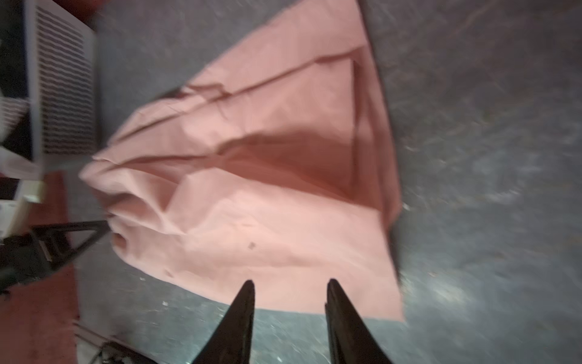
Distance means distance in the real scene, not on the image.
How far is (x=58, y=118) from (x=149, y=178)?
1.000ft

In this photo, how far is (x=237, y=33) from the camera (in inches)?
11.26

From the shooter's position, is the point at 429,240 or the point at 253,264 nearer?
the point at 429,240

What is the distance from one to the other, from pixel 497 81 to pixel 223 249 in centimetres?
31.8

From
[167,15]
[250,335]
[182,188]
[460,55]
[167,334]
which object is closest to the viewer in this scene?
[250,335]

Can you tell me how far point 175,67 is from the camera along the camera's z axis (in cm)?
34.5

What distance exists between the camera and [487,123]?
175 millimetres

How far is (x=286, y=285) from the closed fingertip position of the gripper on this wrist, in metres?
0.15

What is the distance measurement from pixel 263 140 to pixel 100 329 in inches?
26.22

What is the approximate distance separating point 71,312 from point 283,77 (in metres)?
0.88

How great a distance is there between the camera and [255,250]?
0.24 metres

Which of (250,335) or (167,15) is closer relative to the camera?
(250,335)

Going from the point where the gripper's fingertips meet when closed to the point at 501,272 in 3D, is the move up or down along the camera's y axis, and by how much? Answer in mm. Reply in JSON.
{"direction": "down", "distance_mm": 28}

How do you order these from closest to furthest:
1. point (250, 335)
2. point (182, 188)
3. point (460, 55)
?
point (250, 335) < point (460, 55) < point (182, 188)

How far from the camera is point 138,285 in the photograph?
1.419ft

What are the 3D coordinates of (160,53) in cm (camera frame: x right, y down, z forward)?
(-22.5, -20.3, 36.0)

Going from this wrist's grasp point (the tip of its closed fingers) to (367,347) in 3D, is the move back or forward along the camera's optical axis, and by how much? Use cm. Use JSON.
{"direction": "back", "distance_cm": 3.5}

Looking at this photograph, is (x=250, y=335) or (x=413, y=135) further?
(x=413, y=135)

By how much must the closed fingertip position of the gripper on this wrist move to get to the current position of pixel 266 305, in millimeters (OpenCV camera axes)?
(-24, 92, 148)

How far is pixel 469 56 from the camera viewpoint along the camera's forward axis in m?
0.18

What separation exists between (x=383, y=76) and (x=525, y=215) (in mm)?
165

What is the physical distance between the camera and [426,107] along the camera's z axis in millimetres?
194

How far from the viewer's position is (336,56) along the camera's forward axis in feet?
0.73

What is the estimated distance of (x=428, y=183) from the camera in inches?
7.74

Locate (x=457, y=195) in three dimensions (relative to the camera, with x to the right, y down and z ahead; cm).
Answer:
(15.6, 1.6, 18.7)

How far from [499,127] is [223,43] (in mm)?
333

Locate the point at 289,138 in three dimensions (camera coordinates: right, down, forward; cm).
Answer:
(0.2, -4.2, 24.2)
